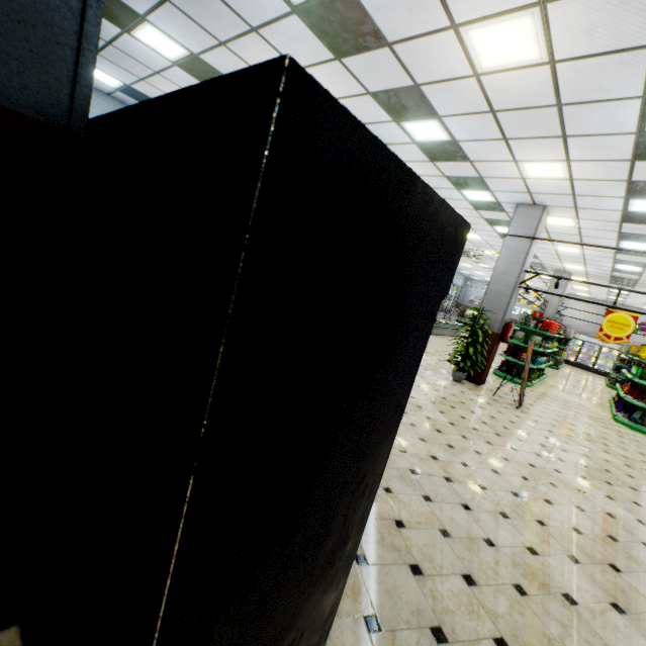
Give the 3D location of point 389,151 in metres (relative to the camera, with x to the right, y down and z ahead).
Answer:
(0.15, -0.38, 0.72)

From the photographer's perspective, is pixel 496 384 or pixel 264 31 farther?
pixel 496 384

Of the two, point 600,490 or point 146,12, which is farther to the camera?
point 146,12

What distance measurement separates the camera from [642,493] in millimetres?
4973

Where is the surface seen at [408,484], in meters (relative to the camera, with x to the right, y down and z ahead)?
(0.94, 1.77, 3.54)

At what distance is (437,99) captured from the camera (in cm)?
511

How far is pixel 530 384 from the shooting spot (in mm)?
10899

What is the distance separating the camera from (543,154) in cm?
585

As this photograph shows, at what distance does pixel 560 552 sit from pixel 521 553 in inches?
20.4

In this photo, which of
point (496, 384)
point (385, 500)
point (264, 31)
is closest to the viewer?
point (385, 500)

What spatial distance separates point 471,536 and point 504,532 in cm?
46

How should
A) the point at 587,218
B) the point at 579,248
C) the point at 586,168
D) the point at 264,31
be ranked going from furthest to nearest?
the point at 579,248 → the point at 587,218 → the point at 586,168 → the point at 264,31

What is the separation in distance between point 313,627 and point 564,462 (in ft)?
19.1

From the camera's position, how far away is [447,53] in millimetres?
4102

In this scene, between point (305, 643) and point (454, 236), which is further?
point (305, 643)

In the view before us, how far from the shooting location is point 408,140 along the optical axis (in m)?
6.75

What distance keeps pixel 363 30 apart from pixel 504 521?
236 inches

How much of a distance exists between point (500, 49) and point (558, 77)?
2.80 ft

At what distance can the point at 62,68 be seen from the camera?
1095 millimetres

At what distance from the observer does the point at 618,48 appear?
11.1 feet

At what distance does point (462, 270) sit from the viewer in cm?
2862

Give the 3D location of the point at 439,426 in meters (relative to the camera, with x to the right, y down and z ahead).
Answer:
(1.94, 1.73, 5.41)

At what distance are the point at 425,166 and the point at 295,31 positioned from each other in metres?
4.45
